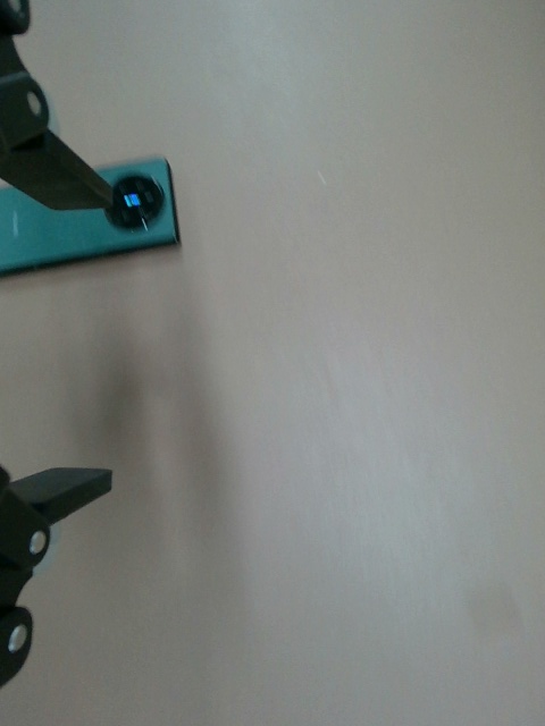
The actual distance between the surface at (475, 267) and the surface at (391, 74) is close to 7 in.
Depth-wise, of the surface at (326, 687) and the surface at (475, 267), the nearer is the surface at (326, 687).
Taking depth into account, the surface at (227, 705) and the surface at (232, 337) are 9 in apart.
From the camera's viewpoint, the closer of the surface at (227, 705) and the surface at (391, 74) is the surface at (227, 705).
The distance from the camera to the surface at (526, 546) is 11 in.
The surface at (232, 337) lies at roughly 12 in from the camera.
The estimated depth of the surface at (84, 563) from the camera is 12 in.
